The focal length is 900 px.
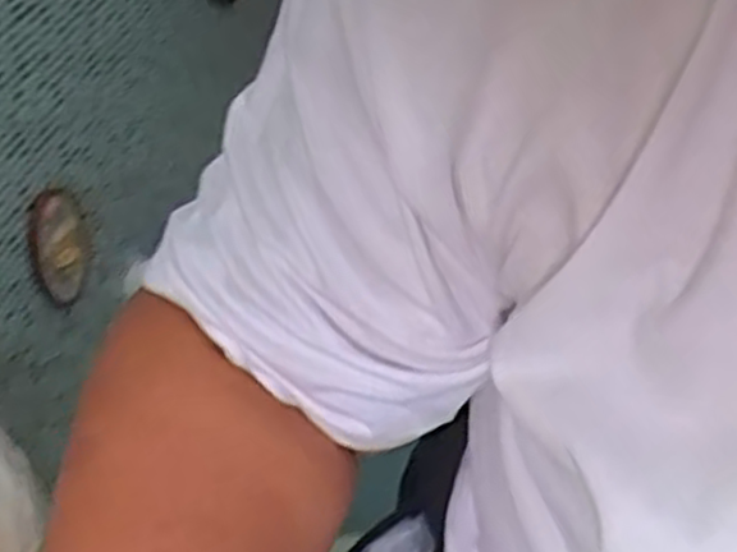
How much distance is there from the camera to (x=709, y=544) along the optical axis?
168 mm

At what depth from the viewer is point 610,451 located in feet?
0.602

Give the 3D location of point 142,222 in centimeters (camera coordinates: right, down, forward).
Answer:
(-33.5, -7.9, 135.1)

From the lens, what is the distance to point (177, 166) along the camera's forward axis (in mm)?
1415

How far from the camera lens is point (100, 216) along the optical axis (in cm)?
125.0

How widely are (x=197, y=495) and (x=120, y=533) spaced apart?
0.024m

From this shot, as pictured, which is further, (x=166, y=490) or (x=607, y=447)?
(x=166, y=490)

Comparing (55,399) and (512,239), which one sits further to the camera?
(55,399)

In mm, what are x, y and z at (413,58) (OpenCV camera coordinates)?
(10, -47, 196)

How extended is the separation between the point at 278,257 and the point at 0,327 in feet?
3.032

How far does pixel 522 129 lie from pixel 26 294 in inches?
40.79

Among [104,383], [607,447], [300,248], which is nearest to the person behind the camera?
[607,447]

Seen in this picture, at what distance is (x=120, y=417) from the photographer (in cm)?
27.3

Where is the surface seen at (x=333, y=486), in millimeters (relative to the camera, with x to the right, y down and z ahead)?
(-12, 69, 297)

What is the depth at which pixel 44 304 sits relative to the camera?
45.51 inches

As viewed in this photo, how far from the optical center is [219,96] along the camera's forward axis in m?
1.540

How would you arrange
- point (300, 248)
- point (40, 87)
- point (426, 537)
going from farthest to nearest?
point (40, 87) > point (426, 537) > point (300, 248)

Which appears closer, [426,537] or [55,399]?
[426,537]

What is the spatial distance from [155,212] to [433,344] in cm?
118.3

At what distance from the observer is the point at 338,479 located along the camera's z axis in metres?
0.299

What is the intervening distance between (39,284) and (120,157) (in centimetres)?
24.3

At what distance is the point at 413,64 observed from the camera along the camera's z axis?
0.642ft

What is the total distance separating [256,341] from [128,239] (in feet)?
3.657
